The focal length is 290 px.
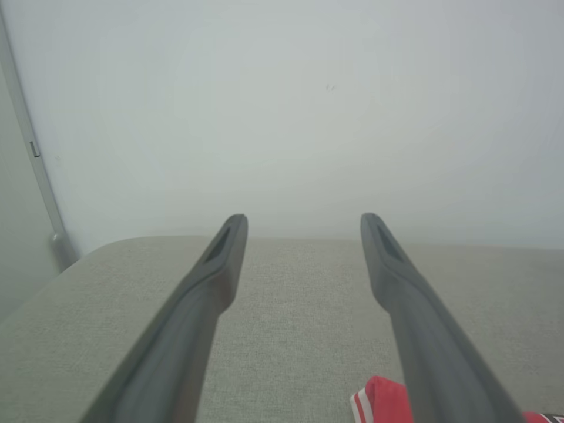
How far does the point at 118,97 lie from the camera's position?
63.2 centimetres

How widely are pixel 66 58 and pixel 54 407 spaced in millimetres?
645

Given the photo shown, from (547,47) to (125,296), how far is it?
2.771 ft

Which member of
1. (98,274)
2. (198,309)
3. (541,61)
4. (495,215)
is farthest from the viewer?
(495,215)

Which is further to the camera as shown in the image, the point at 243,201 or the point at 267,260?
the point at 243,201

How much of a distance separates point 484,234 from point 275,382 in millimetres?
664

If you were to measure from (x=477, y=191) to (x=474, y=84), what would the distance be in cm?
24.4

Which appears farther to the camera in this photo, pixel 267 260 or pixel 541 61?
pixel 541 61

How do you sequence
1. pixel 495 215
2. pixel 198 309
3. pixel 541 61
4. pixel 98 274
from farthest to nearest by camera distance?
pixel 495 215, pixel 541 61, pixel 98 274, pixel 198 309

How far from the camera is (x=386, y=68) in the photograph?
0.544 meters

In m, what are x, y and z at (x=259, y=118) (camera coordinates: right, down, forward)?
(-0.046, -0.198, 0.616)

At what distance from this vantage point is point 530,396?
0.230 metres

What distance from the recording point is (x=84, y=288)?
1.328 ft

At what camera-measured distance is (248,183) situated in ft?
2.240

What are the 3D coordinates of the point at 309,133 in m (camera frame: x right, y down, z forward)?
(0.061, -0.170, 0.616)

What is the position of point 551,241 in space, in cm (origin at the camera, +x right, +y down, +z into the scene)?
(69.4, 7.9, 65.8)

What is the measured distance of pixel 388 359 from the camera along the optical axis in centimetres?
27.4

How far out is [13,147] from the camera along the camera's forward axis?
2.105 feet

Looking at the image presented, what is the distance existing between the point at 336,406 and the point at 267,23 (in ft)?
1.990

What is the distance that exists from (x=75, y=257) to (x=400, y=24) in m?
0.975

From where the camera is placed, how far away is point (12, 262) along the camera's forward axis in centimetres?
66.4

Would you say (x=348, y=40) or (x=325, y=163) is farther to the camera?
(x=325, y=163)

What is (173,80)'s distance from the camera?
60.3cm
